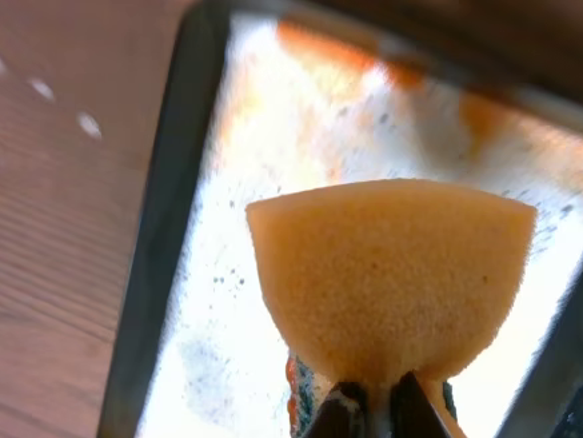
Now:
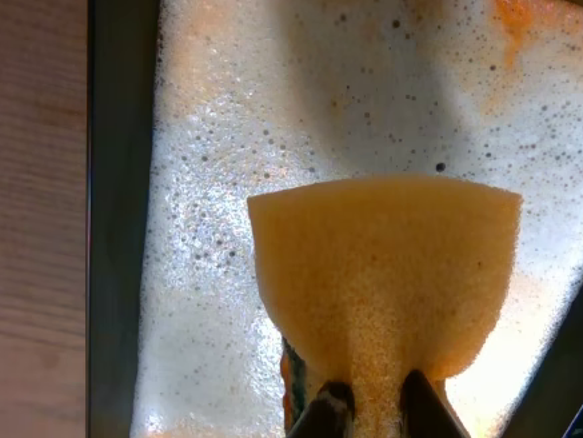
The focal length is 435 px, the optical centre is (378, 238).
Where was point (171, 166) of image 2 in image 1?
[206, 206]
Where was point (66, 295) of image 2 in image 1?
[115, 298]
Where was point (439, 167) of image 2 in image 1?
hidden
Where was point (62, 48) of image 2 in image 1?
[151, 117]
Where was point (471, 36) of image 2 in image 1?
[443, 131]
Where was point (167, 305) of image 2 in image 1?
[186, 316]
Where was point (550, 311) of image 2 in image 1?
[512, 378]
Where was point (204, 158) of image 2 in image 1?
[232, 203]
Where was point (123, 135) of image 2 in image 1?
[174, 179]
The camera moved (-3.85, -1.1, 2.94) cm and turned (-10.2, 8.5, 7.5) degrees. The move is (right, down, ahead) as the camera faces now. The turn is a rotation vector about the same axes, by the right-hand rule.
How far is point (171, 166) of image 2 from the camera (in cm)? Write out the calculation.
Match in image 1: (206, 206)
Lens distortion: small
Corrected for the turn = (206, 206) rotated by (10.2, -8.5, -7.5) degrees = (112, 151)
Parallax in x = 112 - 171 = -59 px
Pixels from centre = 112 - 378 = -266 px
Depth = (focal length * move right - pixels from centre * move ahead) / parallax = (435 * (-3.85) - (-266) * 2.94) / (-59) = (-1674.75 - (-782.04)) / (-59) = -892.71 / (-59) = 15.1 cm
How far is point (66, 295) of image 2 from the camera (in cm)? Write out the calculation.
Match in image 1: (115, 298)
Lens distortion: small
Corrected for the turn = (115, 298) rotated by (10.2, -8.5, -7.5) degrees = (29, 264)
Parallax in x = 29 - 66 = -37 px
Pixels from centre = 29 - 378 = -349 px
Depth = (focal length * move right - pixels from centre * move ahead) / parallax = (435 * (-3.85) - (-349) * 2.94) / (-37) = (-1674.75 - (-1026.06)) / (-37) = -648.69 / (-37) = 17.5 cm
